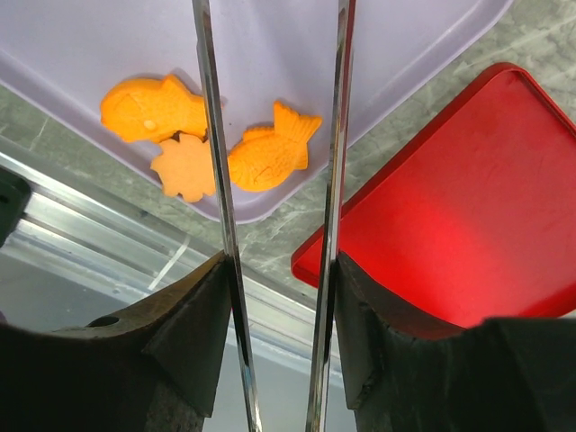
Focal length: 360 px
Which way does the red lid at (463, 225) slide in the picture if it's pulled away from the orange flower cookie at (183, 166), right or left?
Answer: right
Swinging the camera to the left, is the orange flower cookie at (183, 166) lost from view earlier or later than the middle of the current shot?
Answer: later
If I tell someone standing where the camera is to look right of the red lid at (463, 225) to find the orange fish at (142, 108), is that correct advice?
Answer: no
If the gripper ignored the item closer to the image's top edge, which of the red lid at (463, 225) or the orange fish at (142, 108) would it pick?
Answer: the red lid
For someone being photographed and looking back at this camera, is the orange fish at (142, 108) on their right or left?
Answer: right
